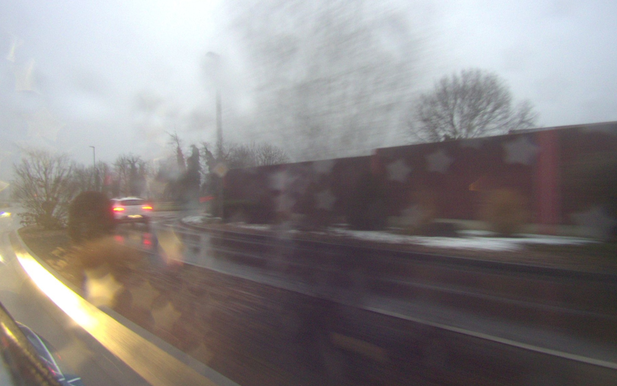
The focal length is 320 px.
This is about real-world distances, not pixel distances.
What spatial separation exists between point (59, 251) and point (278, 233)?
6.27m

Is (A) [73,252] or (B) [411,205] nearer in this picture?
(B) [411,205]

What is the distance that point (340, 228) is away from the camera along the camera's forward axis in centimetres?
1256

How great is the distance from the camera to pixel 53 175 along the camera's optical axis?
14.3m

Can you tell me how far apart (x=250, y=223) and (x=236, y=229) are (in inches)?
62.1

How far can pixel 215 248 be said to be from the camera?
64.6ft

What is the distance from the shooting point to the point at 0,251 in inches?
365

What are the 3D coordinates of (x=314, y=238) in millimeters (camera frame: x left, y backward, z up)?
(-199, -9944, -1379)

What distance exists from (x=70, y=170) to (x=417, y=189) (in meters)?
16.2

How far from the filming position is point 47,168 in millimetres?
13343

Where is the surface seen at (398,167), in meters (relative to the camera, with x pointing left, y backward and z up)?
(-0.69, -2.49, 0.19)

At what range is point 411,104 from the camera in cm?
249

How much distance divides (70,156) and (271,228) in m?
10.3

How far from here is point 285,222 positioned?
12.4m

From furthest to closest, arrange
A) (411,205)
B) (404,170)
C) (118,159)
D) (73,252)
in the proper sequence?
(118,159) → (73,252) → (404,170) → (411,205)

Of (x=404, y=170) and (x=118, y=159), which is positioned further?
(x=118, y=159)

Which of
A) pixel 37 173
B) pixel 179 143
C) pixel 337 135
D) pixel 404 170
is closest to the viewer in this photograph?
pixel 337 135

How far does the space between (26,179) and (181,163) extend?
6198 centimetres

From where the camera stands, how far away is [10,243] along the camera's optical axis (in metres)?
11.1

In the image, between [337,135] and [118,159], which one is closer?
[337,135]

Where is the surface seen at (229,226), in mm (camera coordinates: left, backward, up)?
(3579, -14599, -1470)

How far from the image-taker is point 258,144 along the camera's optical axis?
2.54 metres

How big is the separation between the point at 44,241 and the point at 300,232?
8.51 meters
